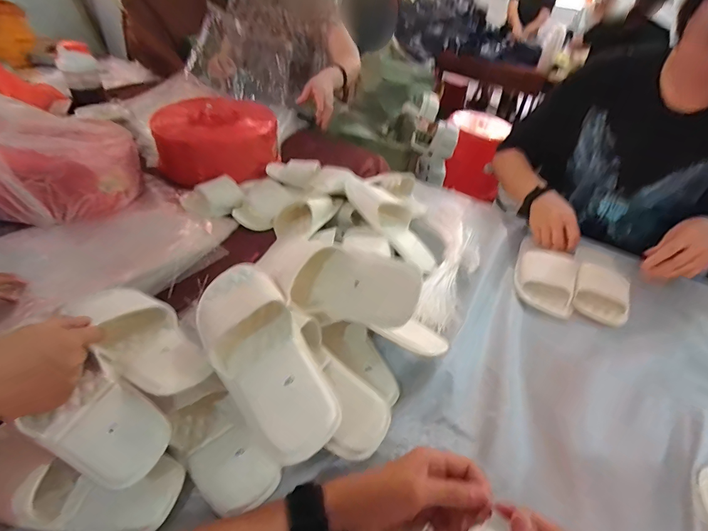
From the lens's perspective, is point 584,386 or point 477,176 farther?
point 477,176

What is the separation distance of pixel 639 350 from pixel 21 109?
114.5 centimetres

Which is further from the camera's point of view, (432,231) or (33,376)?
(432,231)

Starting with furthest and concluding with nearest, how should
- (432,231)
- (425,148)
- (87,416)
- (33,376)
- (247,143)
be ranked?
1. (425,148)
2. (247,143)
3. (432,231)
4. (87,416)
5. (33,376)

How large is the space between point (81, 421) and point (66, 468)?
56 mm

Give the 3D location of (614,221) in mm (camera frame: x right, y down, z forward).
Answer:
(626, -106, 883)

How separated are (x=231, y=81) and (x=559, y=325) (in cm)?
100.6

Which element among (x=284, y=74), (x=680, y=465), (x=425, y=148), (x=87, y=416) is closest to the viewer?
(x=87, y=416)

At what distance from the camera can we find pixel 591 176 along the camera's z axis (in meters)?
0.858

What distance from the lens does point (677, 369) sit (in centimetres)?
57.6

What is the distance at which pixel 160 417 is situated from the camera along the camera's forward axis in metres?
0.389

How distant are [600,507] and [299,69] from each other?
1.410m

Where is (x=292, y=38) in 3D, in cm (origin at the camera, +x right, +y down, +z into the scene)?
(-22.0, -81.0, 131.1)

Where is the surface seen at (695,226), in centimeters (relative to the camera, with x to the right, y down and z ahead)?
(58.2, -6.7, 62.5)

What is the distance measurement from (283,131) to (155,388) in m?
1.003

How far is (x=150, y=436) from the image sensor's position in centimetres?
37.9

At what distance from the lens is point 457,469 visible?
1.191 feet

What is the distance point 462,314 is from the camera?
0.610 m

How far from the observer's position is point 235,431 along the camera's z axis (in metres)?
0.440

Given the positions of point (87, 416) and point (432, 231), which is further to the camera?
point (432, 231)

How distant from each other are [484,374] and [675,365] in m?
0.326

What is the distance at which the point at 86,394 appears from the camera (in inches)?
15.55

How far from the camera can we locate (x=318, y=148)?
1069 millimetres
